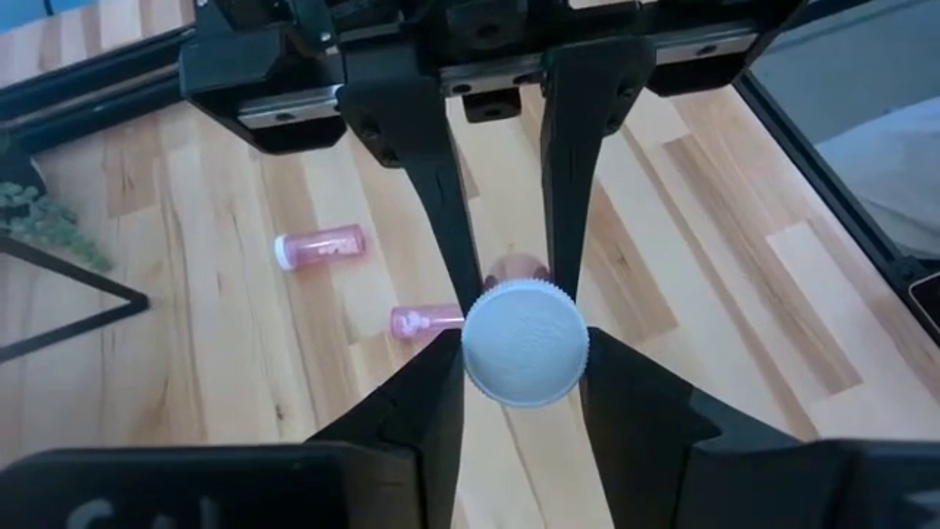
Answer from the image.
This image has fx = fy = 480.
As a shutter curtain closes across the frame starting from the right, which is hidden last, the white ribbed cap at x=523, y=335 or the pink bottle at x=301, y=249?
the pink bottle
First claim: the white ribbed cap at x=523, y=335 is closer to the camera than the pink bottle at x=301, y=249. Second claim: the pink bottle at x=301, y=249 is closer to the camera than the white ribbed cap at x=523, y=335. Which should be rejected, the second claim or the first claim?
the second claim
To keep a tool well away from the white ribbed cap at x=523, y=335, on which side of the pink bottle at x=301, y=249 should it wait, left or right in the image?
left
